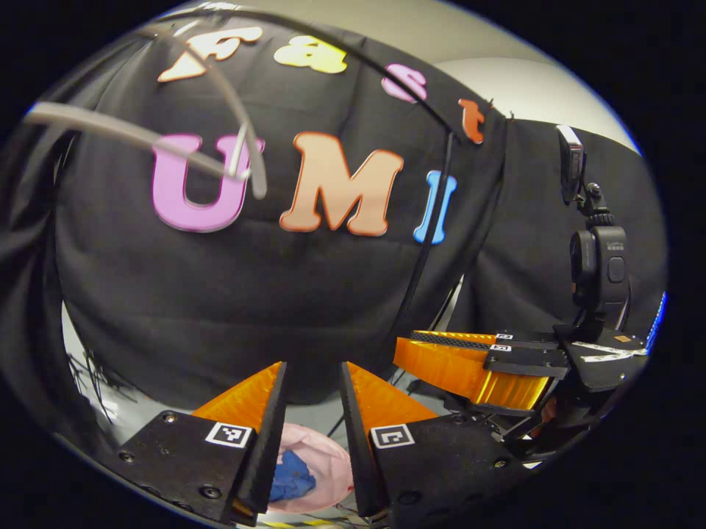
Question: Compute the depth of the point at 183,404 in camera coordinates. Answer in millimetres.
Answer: 661 mm.

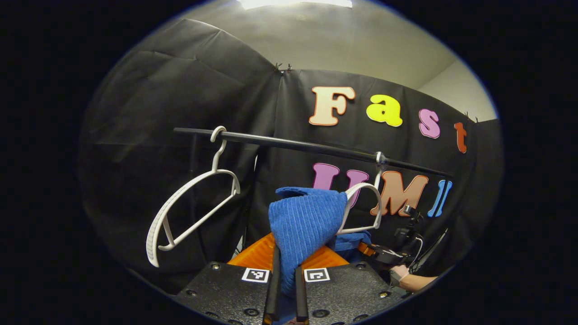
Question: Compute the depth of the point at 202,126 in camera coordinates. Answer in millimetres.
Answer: 462 mm.

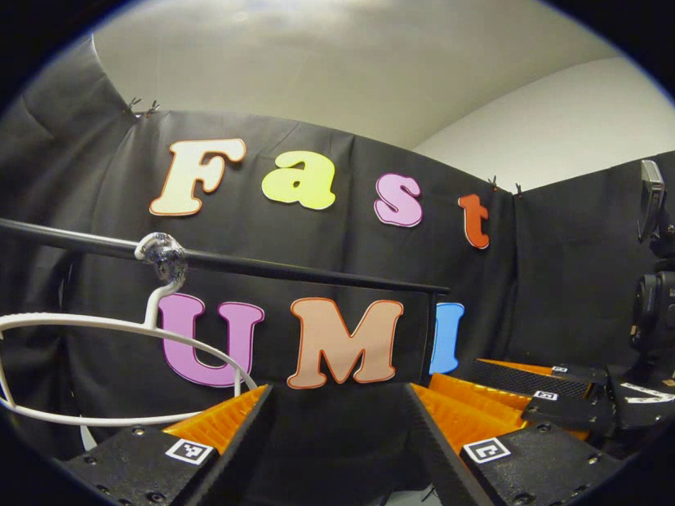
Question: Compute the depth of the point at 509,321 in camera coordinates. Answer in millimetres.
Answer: 888 mm.

